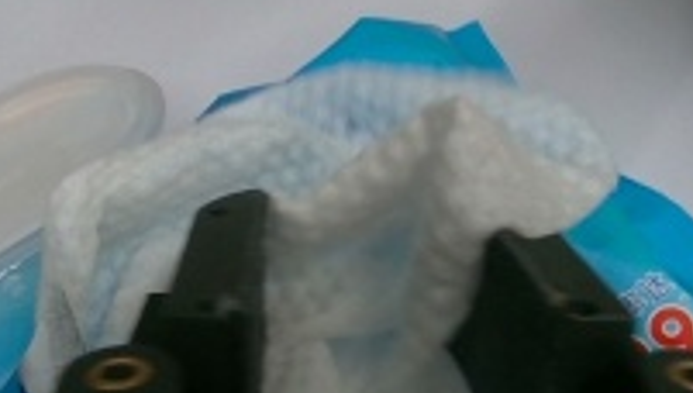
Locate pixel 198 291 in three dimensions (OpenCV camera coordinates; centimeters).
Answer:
(-1.5, 1.0, 7.5)

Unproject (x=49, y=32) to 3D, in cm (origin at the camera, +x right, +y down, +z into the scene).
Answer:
(-9.5, -5.2, 23.3)

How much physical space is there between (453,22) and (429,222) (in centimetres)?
14.6

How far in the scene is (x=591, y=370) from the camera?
7.5cm

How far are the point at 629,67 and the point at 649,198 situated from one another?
0.070 metres

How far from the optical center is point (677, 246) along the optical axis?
15.8cm

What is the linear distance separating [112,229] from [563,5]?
0.174m

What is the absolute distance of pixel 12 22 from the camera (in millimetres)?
235

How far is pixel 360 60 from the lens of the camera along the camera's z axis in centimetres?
13.8

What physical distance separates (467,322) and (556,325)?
0.92 inches

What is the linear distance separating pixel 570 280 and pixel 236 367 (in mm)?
37

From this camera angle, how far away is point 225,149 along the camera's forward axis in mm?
106

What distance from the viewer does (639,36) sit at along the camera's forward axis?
0.737 feet

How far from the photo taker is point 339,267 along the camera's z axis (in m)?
0.100

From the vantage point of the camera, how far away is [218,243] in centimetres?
8.6

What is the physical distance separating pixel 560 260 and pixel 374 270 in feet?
0.081

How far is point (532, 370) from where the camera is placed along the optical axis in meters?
0.078

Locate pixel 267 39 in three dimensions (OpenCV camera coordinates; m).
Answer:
(-0.025, -0.048, 0.228)
